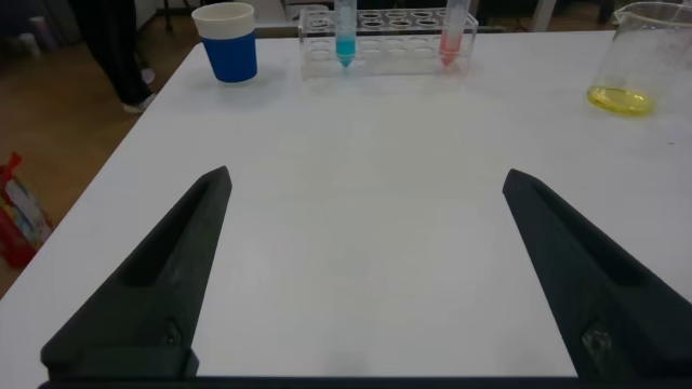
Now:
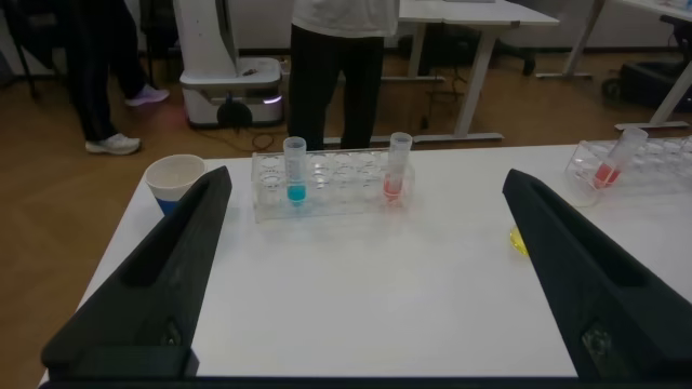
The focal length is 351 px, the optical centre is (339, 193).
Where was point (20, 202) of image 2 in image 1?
[90, 137]
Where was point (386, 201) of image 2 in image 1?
[444, 60]
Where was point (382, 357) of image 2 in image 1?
[438, 176]
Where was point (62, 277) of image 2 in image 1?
hidden
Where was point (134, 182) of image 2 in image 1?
hidden
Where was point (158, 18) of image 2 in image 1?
out of view
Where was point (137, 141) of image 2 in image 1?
hidden
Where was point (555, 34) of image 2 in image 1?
out of view
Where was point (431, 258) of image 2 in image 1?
[495, 107]
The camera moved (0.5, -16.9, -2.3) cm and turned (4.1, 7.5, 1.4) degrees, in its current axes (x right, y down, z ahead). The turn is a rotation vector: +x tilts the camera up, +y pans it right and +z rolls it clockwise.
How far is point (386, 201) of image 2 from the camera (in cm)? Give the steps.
Match in image 1: (444, 60)
Lens distortion: small
Corrected for the turn = (444, 60) rotated by (-4.1, -7.5, -1.4) degrees = (391, 90)
Parallax in y = 90 − 201 = -111 px
Pixels from centre = 90 − 193 = -103 px
Depth = (focal length × move down − pixels from centre × move ahead) ÷ parallax = (351 × (-16.9) − (-103) × (-2.3)) ÷ (-111) = (-5931.9 − 236.9) ÷ (-111) = -6168.8 ÷ (-111) = 55.6 cm
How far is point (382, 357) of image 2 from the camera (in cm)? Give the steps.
Match in image 1: (438, 176)
Lens distortion: small
Corrected for the turn = (438, 176) rotated by (-4.1, -7.5, -1.4) degrees = (390, 199)
Parallax in y = 199 − 357 = -158 px
Pixels from centre = 199 − 193 = 6 px
Depth = (focal length × move down − pixels from centre × move ahead) ÷ parallax = (351 × (-16.9) − 6 × (-2.3)) ÷ (-158) = (-5931.9 − (-13.8)) ÷ (-158) = -5918.1 ÷ (-158) = 37.5 cm
